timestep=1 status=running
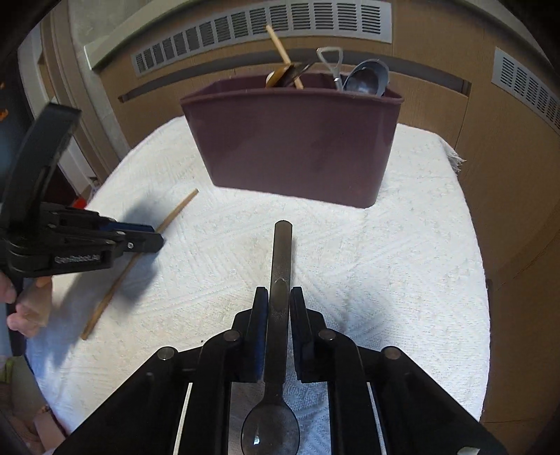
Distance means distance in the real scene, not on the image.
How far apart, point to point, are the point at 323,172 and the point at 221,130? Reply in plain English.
Going straight from the point at 323,172 to the point at 221,130 covers 95 mm.

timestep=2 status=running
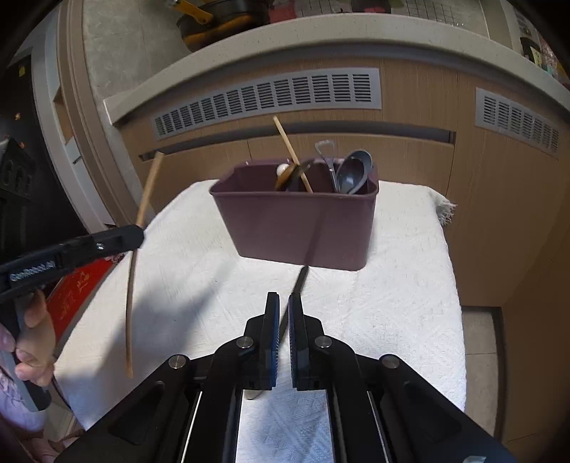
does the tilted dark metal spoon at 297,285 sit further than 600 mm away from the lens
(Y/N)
N.

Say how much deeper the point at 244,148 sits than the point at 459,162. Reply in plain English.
Measured from the camera, the point at 244,148 sits behind the point at 459,162 by 163 mm.

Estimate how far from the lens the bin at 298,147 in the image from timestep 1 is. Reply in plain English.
From the lens, the bin at 298,147 in the image from timestep 1 is about 159 mm away.

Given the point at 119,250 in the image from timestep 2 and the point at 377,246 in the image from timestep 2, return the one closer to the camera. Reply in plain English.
Between the point at 119,250 in the image from timestep 2 and the point at 377,246 in the image from timestep 2, the one closer to the camera is the point at 119,250 in the image from timestep 2.

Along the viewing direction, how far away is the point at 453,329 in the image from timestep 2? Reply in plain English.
From the lens, the point at 453,329 in the image from timestep 2 is about 166 mm away.

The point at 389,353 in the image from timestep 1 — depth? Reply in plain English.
The image puts the point at 389,353 in the image from timestep 1 at a depth of 64 mm.

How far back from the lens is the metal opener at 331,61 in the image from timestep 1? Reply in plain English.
The range from the camera to the metal opener at 331,61 in the image from timestep 1 is 270 mm.

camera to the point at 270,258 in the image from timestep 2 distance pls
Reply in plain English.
The camera sees the point at 270,258 in the image from timestep 2 at a depth of 290 mm.

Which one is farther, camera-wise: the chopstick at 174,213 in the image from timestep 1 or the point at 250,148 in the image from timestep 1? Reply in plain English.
When the chopstick at 174,213 in the image from timestep 1 and the point at 250,148 in the image from timestep 1 are compared by camera distance, the farther is the chopstick at 174,213 in the image from timestep 1.

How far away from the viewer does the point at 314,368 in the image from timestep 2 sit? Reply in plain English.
The camera is separated from the point at 314,368 in the image from timestep 2 by 73 mm.

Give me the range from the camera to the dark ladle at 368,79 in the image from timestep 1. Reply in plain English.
The distance from the camera to the dark ladle at 368,79 in the image from timestep 1 is 142 mm.

